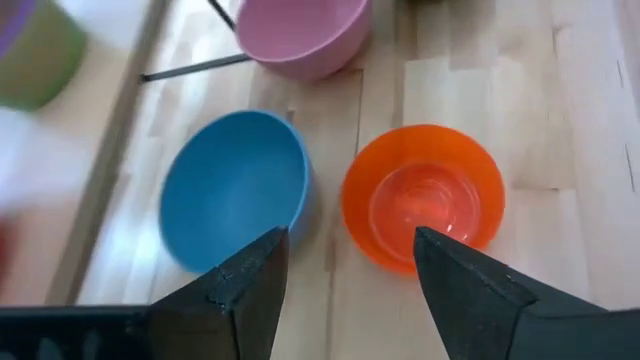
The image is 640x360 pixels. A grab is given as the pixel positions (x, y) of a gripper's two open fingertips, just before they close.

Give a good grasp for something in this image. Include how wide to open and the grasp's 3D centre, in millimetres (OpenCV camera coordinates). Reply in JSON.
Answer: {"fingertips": [[400, 124], [420, 180]], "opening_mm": 58, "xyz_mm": [76, -28, 283]}

